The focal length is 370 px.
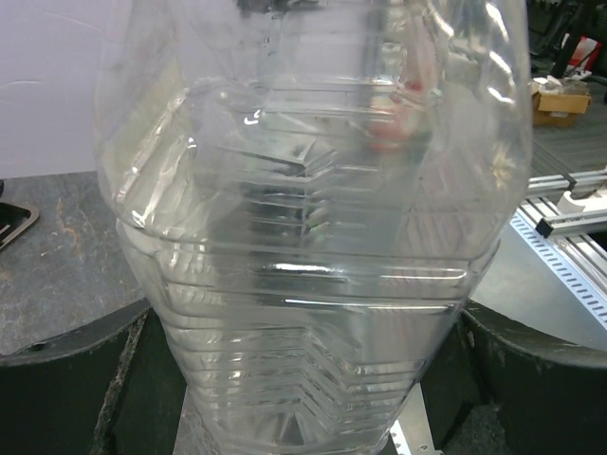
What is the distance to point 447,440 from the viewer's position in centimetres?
10.5

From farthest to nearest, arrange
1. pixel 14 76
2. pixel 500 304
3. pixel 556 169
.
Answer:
pixel 556 169 > pixel 14 76 > pixel 500 304

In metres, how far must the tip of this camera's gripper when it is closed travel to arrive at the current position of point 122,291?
0.477

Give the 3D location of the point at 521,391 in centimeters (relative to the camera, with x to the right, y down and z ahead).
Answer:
(4.0, 3.0, 6.9)

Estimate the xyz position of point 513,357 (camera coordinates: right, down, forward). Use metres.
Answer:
(0.040, 0.025, 0.071)

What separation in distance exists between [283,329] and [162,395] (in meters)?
0.063

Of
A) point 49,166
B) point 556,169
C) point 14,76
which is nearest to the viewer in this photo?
point 14,76

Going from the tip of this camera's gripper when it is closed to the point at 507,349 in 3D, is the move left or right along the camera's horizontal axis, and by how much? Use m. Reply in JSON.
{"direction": "right", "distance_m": 0.041}

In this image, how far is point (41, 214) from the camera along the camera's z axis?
0.648 metres

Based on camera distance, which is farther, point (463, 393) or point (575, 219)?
point (575, 219)

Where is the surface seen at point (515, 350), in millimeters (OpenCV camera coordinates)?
(40, 24, 72)

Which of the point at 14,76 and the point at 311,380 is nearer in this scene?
the point at 311,380

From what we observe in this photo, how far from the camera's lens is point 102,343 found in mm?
78

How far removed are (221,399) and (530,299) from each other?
60.6 centimetres

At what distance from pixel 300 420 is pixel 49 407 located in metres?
0.044

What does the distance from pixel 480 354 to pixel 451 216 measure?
0.130 feet

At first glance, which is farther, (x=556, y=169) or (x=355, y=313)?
(x=556, y=169)

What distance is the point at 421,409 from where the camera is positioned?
1.415ft

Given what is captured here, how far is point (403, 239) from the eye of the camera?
0.207 ft

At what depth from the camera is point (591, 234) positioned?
0.672 meters

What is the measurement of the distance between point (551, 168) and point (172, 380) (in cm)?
221.6

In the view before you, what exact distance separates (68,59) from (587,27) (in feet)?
9.799

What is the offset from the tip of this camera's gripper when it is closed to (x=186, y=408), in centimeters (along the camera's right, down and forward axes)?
(-13.8, 18.6, 27.2)

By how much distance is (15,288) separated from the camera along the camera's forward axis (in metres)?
0.531

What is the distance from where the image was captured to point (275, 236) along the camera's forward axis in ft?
0.203

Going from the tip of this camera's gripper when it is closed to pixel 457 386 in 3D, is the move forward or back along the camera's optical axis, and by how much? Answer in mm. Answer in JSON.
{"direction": "back", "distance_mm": 51}

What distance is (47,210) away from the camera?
0.658 m
